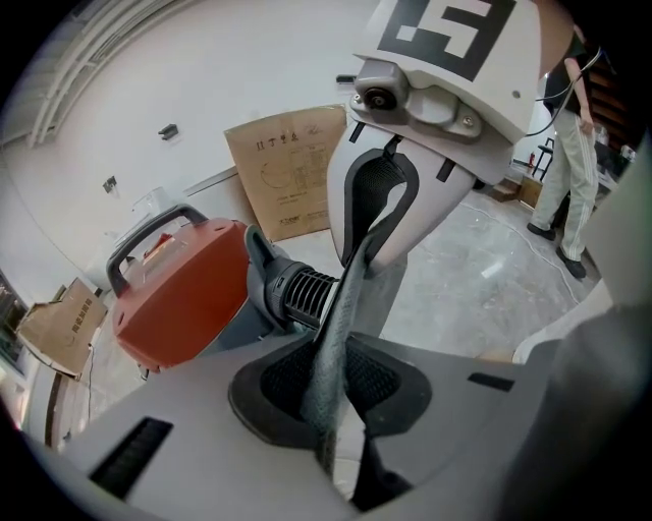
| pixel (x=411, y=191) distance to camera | 8.1 cm |
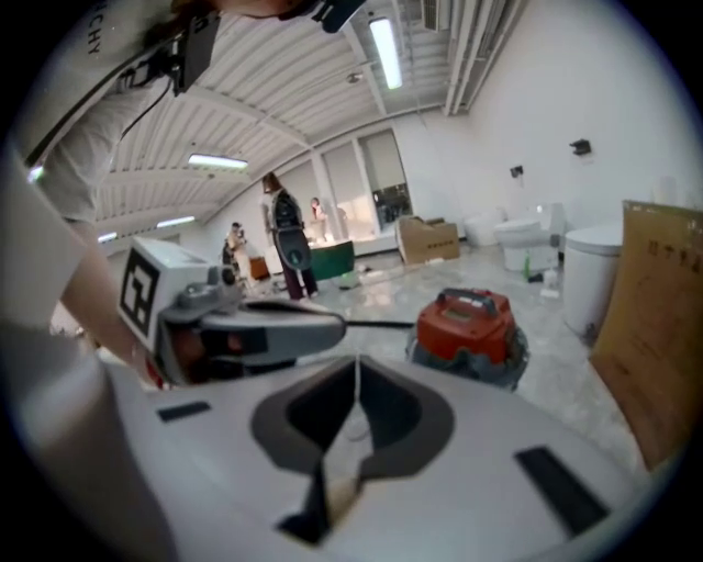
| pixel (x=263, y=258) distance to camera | 417.3 cm |
